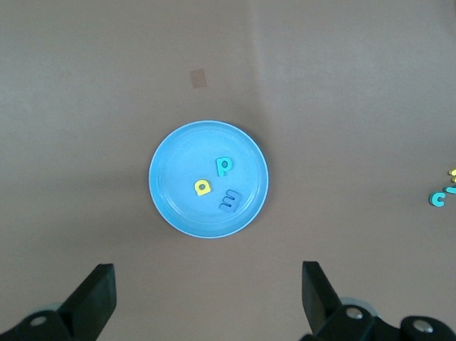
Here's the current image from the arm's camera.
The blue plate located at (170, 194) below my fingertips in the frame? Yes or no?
No.
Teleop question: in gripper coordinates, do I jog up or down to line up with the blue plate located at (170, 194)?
Shift down.
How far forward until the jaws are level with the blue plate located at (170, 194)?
374 mm in the pointing direction.
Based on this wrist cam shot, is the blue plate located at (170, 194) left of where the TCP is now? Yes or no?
Yes
